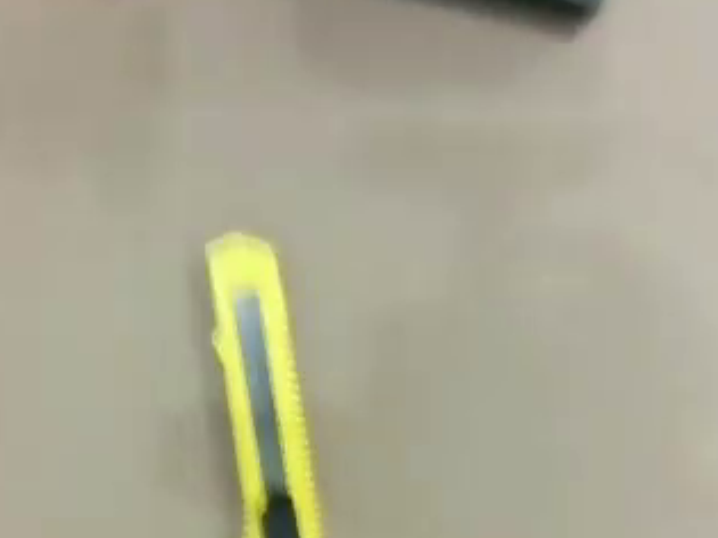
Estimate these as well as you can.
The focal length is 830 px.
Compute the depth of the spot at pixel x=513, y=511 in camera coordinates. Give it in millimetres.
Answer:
296
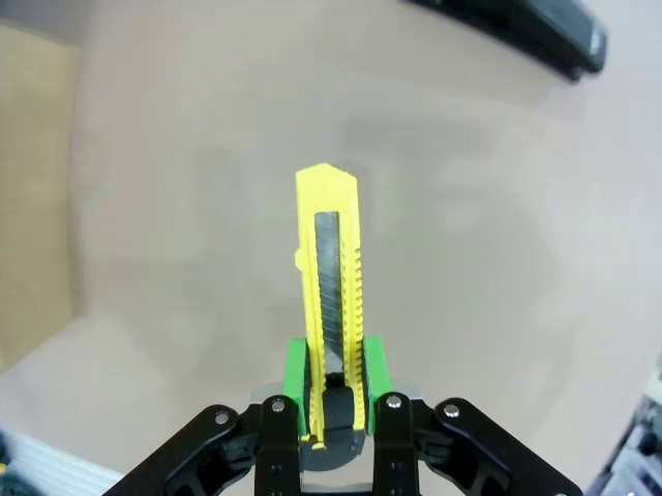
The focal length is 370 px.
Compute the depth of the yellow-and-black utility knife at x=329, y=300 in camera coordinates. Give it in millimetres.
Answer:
133
